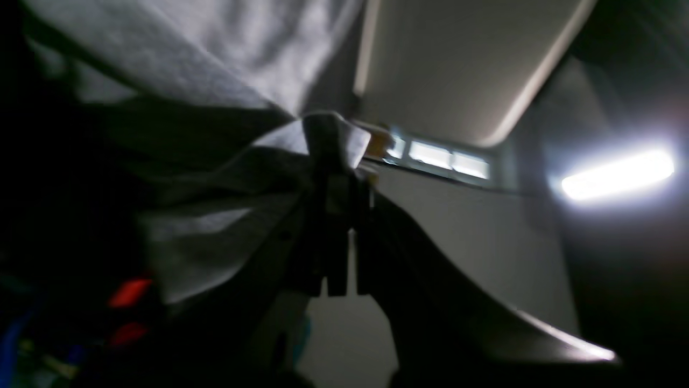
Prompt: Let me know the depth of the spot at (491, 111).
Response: ~82.9 centimeters.

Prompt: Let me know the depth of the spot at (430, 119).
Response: ~90.6 centimeters.

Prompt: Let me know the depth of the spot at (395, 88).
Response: ~87.2 centimeters.

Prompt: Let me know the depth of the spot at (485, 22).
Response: ~68.2 centimeters.

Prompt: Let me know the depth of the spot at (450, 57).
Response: ~76.1 centimeters.

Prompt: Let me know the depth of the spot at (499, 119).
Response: ~83.7 centimeters.

